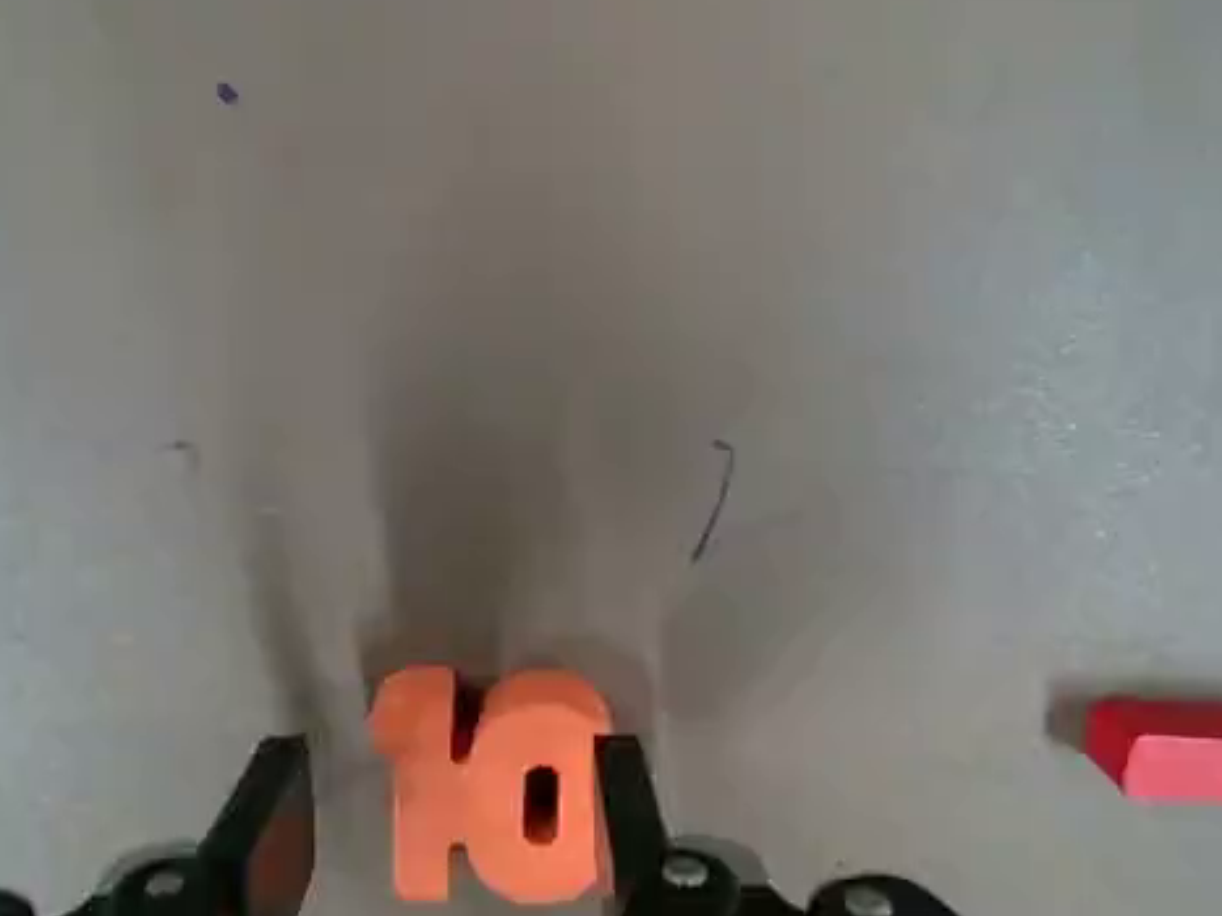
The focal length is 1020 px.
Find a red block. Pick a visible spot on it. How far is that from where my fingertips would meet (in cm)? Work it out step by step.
Where the fingertips would meet: pixel (458, 778), depth ≈ 15.6 cm
Red block: pixel (1170, 752), depth ≈ 16.3 cm
Ahead = object depth - fingertip depth = 16.3 - 15.6 = 0.7 cm
Right of the fingertips ≈ 11.5 cm
Down from the fingertips ≈ -0.1 cm
Distance = sqrt(ahead^2 + right^2 + down^2) = sqrt(0.7^2 + 11.5^2 + (-0.1)^2) = 11.5 cm
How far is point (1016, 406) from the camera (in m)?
0.16
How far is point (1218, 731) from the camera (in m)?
0.17
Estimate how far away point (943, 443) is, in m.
0.16
